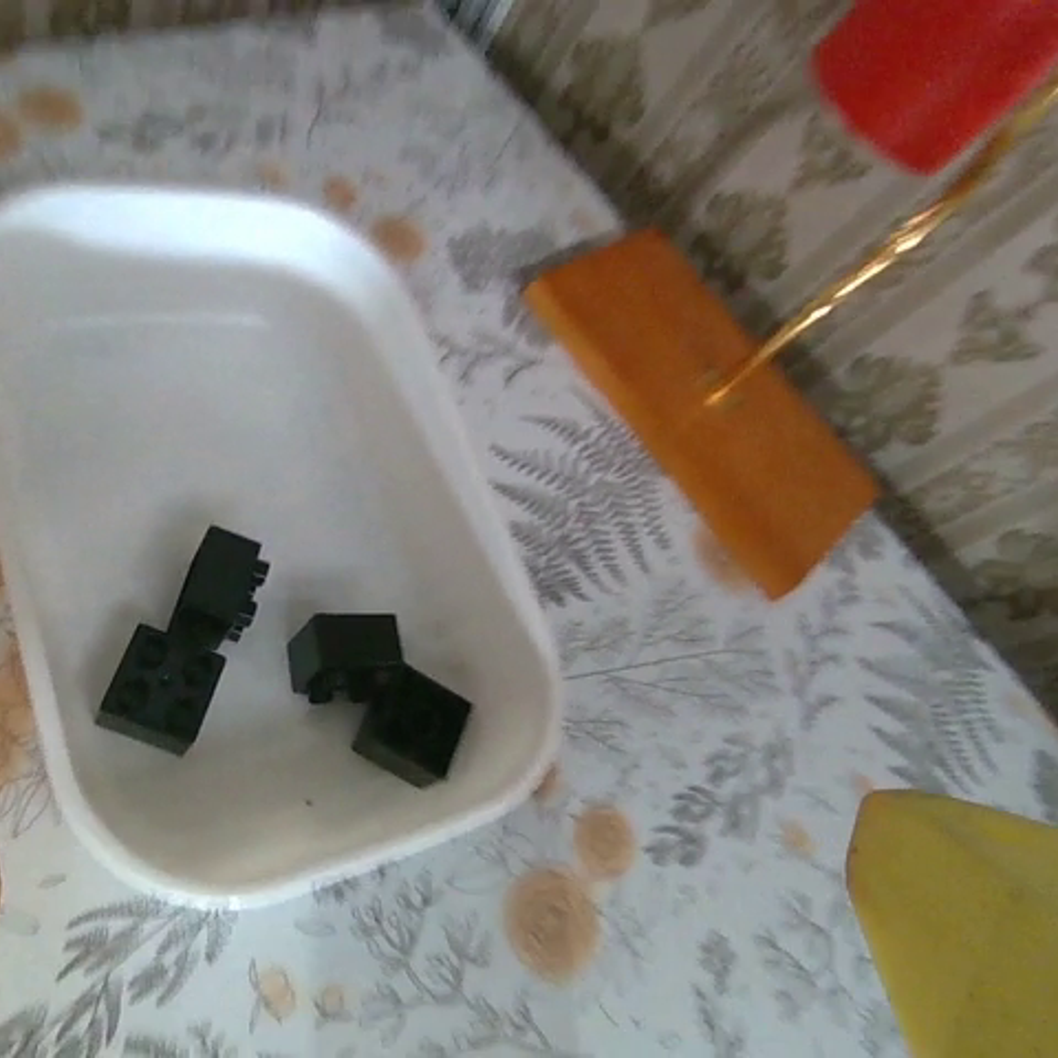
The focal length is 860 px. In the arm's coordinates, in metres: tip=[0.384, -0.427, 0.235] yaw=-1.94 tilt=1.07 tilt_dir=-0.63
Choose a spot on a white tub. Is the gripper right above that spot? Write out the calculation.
White tub: at (201, 331)
Spot straight below the gripper: (131, 990)
Offset right in the image ≈ -0.011 m, ignoring height (the point only appears right of the landing spot because of the viewpoint)
Offset up in the image ≈ 0.248 m
Image right, in the arm's axes = (cos(yaw), sin(yaw)) = (cos(-1.94), sin(-1.94)) = (-0.361, -0.933)
Image up, in the arm's axes = (-sin(yaw), cos(yaw)) = (0.933, -0.361)
Move = offset right · image right + offset up · image up = -0.011 · (-0.361, -0.933) + 0.248 · (0.933, -0.361) = (0.235, -0.079) m
Goal = tip + move = (0.384, -0.427) + (0.235, -0.079) = (0.619, -0.506) m
Distance to move = √(0.235² + (-0.079)²) = 0.248 m
Lined up (within 0.02 m)? 0.248 ≥ 0.02, so no
